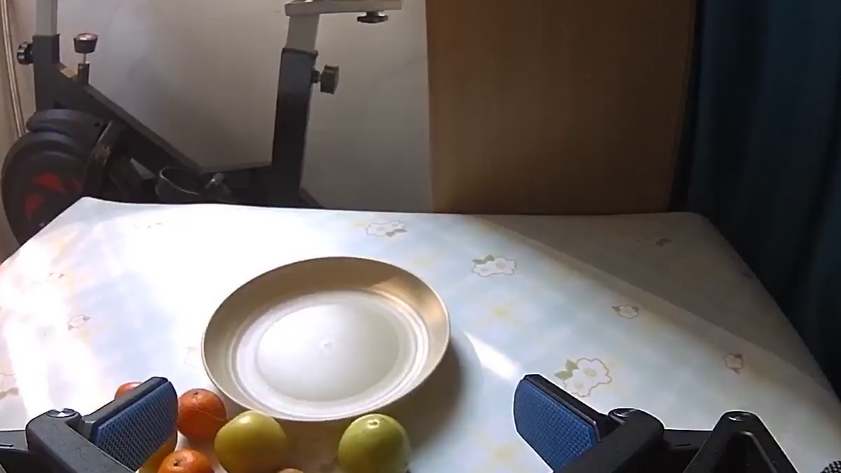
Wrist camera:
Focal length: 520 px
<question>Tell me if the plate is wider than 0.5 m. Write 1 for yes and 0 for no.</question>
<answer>0</answer>
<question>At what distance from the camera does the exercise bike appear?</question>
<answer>about 1.011 m</answer>
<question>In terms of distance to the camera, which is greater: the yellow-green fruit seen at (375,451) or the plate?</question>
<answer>the plate</answer>
